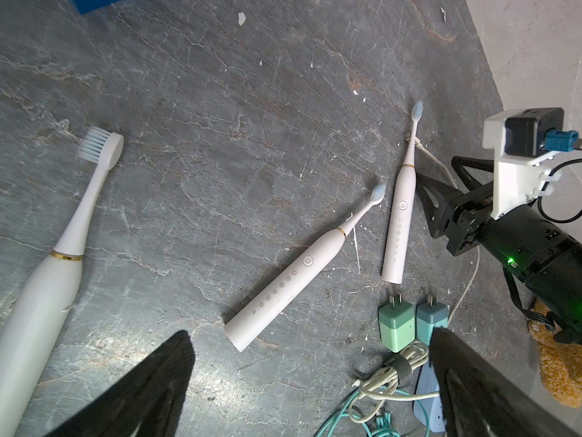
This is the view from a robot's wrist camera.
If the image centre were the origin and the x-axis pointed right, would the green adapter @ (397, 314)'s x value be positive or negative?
Positive
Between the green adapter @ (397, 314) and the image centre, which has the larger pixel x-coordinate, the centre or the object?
The object
